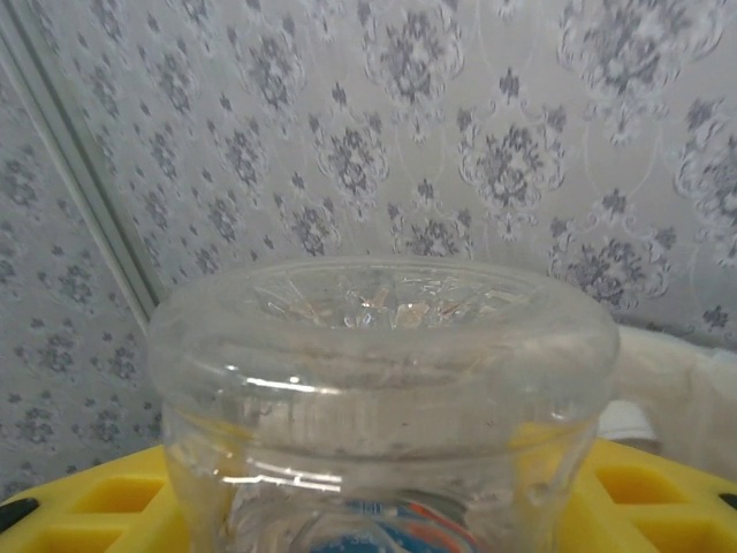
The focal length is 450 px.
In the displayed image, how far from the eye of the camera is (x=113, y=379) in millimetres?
604

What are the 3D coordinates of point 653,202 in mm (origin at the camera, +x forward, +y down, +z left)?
(237, -40, -150)

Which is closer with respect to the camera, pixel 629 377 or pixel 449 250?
pixel 629 377

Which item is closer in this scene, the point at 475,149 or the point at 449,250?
the point at 475,149

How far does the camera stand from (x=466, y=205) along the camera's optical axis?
297mm

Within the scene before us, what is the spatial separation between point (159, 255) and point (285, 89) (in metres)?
0.33

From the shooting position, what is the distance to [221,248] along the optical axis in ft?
1.57

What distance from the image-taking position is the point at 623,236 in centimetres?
25.4

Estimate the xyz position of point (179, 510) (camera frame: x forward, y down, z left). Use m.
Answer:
(0.065, 0.034, 0.028)

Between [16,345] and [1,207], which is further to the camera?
[16,345]

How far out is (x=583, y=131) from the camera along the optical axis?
0.779ft

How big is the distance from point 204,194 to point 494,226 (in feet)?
0.96

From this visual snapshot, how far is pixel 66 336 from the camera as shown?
0.54 m

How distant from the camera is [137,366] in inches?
24.81

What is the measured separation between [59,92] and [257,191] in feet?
0.88

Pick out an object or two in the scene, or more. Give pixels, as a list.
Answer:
- blue label [386,536]

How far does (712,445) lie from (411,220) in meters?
0.21

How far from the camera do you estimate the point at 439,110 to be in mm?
273
